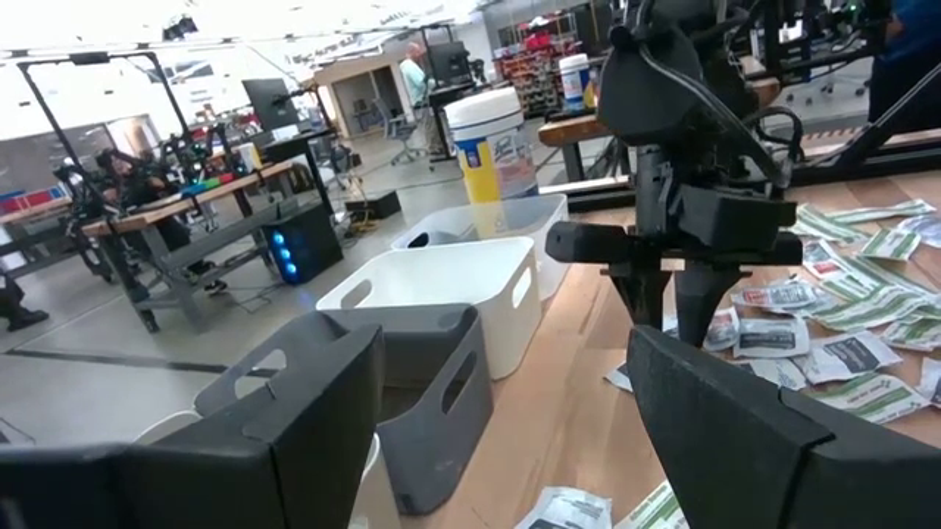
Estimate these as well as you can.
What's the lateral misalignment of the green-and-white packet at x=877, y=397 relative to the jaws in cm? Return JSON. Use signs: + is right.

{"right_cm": 24.0}

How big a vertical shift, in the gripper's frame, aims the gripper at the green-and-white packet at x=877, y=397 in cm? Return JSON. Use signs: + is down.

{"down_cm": 11.9}

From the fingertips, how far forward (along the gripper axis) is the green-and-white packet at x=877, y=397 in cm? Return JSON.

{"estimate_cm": 15.2}

